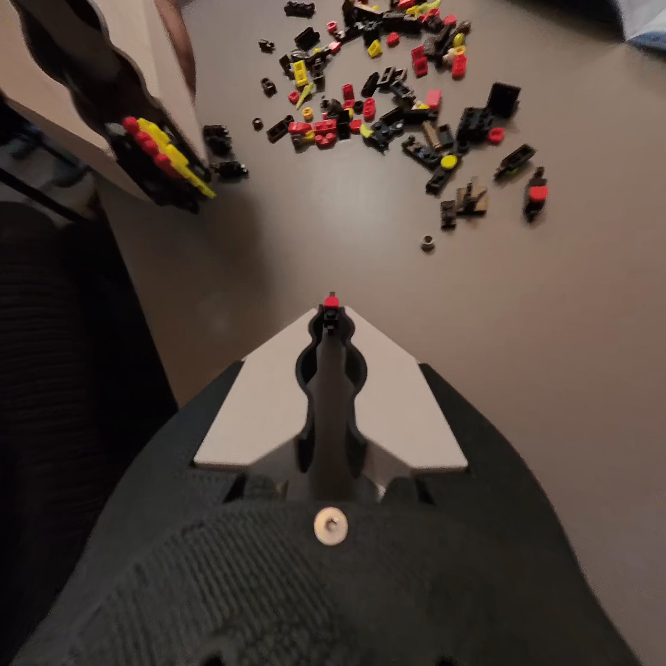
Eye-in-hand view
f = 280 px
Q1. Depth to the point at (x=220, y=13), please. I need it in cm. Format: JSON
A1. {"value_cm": 27.3}

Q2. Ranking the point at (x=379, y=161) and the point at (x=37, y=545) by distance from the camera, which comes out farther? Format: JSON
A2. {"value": "point at (x=379, y=161)"}

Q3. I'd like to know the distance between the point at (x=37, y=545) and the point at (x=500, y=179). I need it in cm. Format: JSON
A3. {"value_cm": 29.9}

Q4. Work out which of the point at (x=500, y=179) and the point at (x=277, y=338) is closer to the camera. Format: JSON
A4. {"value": "point at (x=277, y=338)"}

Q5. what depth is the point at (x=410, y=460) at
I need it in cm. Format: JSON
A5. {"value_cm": 6.5}

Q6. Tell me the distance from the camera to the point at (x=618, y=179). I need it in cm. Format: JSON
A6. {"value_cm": 14.8}

